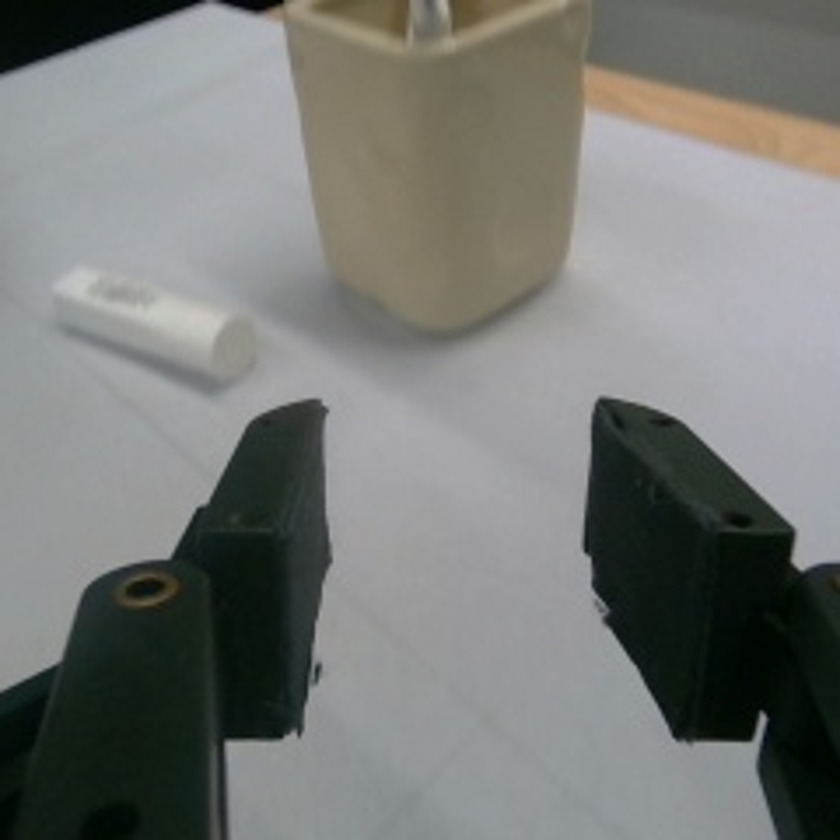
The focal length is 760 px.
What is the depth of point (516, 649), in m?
0.20
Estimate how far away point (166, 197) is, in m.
0.39
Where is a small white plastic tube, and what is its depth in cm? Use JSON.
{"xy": [155, 320], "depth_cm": 27.7}
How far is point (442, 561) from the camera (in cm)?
21.7
